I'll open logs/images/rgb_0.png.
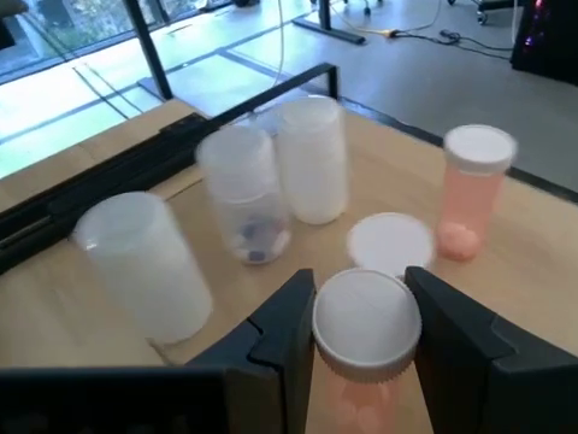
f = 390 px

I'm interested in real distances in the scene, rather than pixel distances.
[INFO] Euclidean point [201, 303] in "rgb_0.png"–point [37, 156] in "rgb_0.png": 247 centimeters
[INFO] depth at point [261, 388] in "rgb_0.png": 5 centimeters
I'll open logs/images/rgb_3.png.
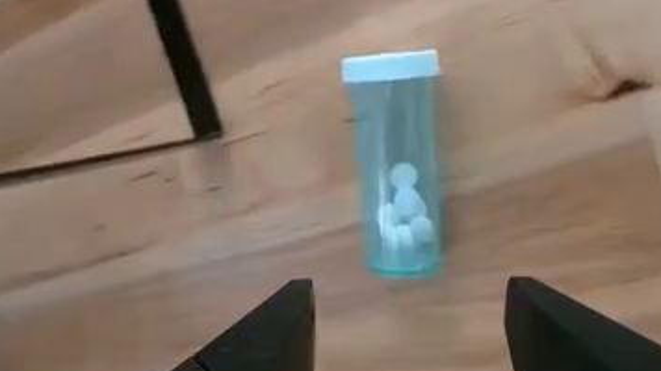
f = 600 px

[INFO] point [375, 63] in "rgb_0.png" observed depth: 253 centimeters
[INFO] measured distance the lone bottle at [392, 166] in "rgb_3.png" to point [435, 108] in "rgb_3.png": 2 centimeters
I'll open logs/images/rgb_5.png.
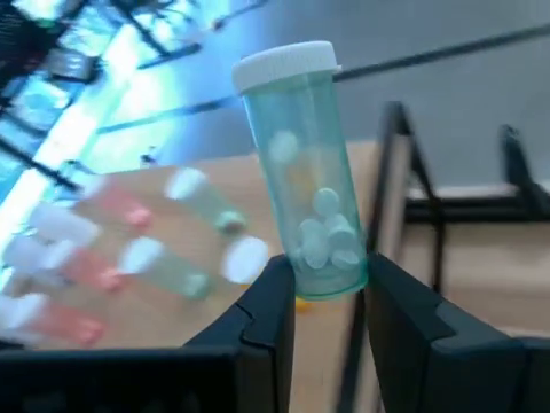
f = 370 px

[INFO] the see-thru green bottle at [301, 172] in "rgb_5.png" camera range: 9 centimeters
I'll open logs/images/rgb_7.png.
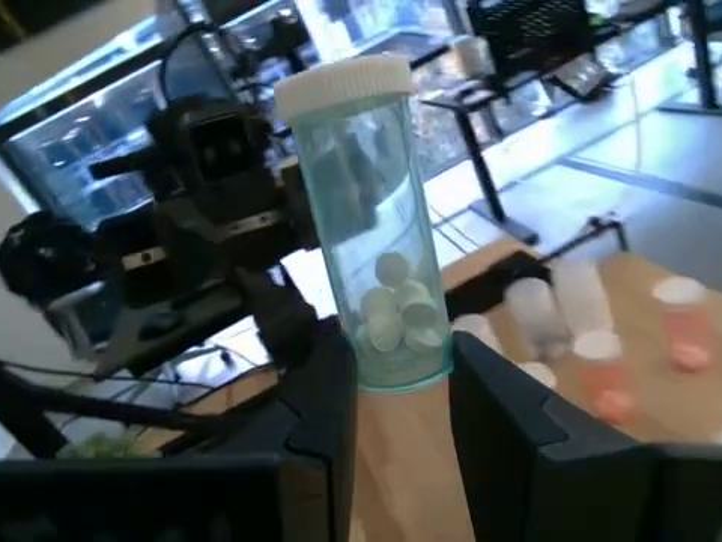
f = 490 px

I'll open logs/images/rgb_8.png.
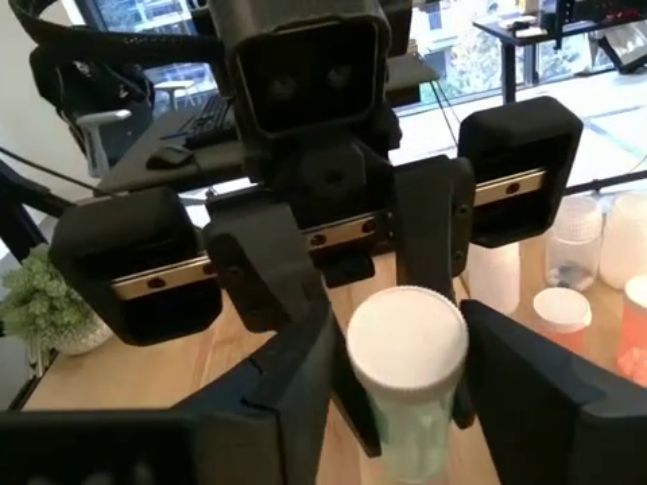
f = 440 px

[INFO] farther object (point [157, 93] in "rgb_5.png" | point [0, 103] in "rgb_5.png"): point [157, 93] in "rgb_5.png"
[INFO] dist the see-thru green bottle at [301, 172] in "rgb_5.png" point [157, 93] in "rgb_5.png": 310 centimeters
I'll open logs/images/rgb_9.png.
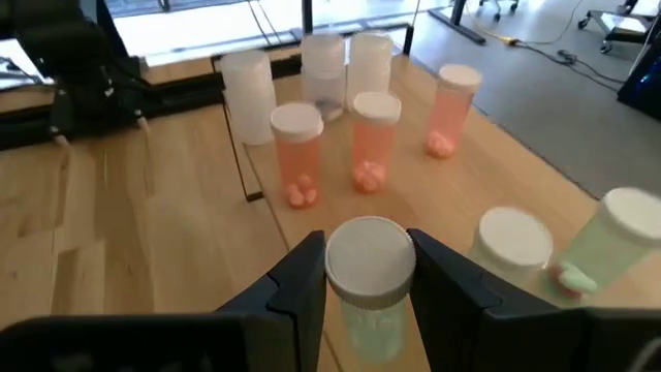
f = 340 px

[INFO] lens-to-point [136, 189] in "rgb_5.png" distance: 42 centimeters
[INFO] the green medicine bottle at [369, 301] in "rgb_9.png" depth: 9 centimeters
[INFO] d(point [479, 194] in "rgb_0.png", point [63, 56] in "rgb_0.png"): 366 centimeters
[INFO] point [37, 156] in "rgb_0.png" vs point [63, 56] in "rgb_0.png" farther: point [63, 56] in "rgb_0.png"
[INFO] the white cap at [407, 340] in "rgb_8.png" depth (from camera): 9 centimeters
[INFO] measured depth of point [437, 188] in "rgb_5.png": 40 centimeters
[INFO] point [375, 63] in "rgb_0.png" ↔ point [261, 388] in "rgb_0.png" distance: 275 centimeters
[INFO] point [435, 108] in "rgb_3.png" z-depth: 18 centimeters
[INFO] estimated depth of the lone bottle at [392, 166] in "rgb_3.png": 18 centimeters
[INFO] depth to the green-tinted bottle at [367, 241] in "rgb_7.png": 10 centimeters
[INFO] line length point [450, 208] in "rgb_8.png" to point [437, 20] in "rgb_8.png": 354 centimeters
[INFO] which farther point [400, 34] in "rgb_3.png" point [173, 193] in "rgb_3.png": point [173, 193] in "rgb_3.png"
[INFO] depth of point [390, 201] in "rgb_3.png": 18 centimeters
